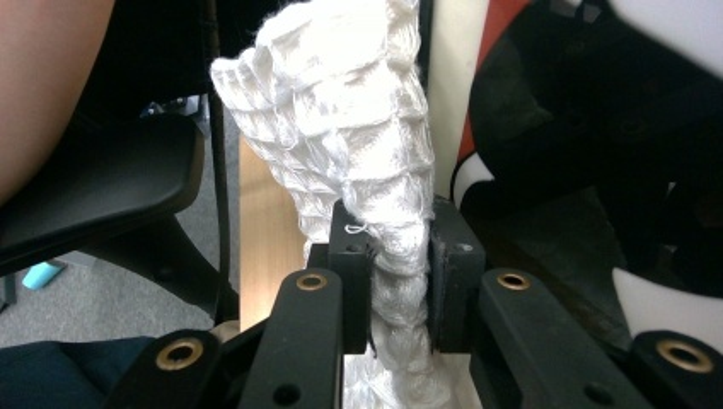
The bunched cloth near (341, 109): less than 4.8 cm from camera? no
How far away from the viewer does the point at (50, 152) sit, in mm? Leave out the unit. 263
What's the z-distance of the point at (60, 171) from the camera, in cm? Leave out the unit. 26.5
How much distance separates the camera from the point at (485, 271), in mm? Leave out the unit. 75
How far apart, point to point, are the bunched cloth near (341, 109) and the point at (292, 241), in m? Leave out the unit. 0.247
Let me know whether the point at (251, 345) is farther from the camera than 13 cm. no
